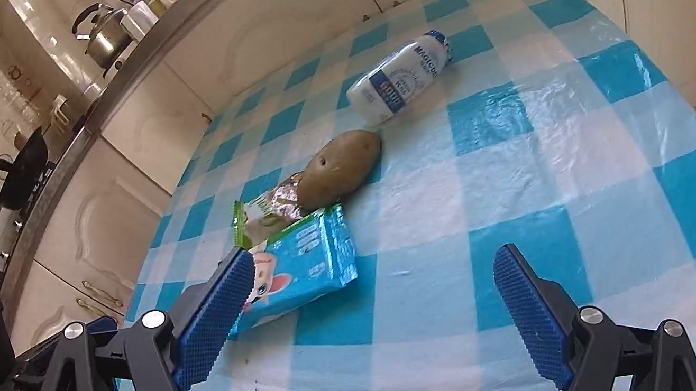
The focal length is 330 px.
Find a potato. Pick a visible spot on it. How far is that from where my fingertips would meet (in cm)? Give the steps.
Where the fingertips would meet: pixel (379, 252), depth ≈ 12.9 cm
Potato: pixel (338, 170), depth ≈ 22.9 cm
Forward = object depth - fingertip depth = 22.9 - 12.9 = 10.0 cm
Right of the fingertips ≈ -2.9 cm
Down from the fingertips ≈ -3.0 cm
Straight-line distance = √(forward² + right² + down²) = √(10.0² + (-2.9)² + (-3.0)²) = 10.8 cm
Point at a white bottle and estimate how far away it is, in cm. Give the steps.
Pixel: (382, 92)
Edges: (387, 57), (417, 94)
Apparent size = √((417 - 387)² + (94 - 57)²) = 48 px
Real size ≈ 3.8 cm
Distance from the camera = focal length · real size / apparent size = 330 · 3.8 / 48 = 26.1 cm
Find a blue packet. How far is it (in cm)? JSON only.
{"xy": [305, 261], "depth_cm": 19.8}
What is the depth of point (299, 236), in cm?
21.7
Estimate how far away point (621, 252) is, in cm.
11.6
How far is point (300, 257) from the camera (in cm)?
20.3
